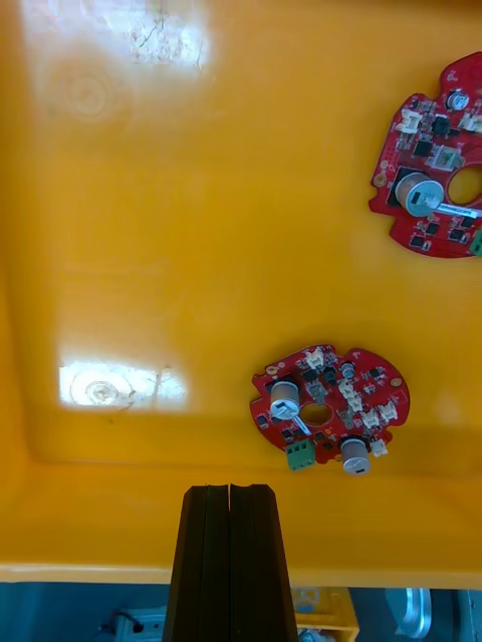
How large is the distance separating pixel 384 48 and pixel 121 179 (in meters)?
0.127

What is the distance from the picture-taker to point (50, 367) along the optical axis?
226mm

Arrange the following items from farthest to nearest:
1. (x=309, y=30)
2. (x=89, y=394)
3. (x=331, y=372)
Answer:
(x=89, y=394)
(x=331, y=372)
(x=309, y=30)

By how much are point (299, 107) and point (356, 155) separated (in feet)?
0.113

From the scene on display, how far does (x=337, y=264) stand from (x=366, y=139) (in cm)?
6.0

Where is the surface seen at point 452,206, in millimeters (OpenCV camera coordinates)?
(105, -50, 186)

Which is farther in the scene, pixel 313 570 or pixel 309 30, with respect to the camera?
pixel 313 570

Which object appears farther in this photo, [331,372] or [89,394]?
[89,394]

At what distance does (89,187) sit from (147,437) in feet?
0.504

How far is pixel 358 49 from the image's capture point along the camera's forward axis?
16.4 cm

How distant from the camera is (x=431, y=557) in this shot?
223 mm

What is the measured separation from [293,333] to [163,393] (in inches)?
3.35

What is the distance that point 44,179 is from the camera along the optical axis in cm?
18.2

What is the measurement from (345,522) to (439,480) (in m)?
0.080

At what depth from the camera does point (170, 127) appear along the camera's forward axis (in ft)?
0.572

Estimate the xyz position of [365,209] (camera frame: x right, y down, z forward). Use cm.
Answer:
(6.5, -5.0, 19.2)

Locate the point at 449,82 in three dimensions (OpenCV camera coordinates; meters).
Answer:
(0.088, -0.093, 0.158)

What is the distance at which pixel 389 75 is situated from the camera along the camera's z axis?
0.168 m

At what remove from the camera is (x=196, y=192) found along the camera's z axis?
0.187 metres

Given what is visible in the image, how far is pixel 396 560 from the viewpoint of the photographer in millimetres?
221

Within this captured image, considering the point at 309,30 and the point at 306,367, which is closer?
the point at 309,30

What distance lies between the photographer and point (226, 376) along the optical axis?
0.231 meters

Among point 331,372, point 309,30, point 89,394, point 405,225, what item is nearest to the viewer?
point 309,30
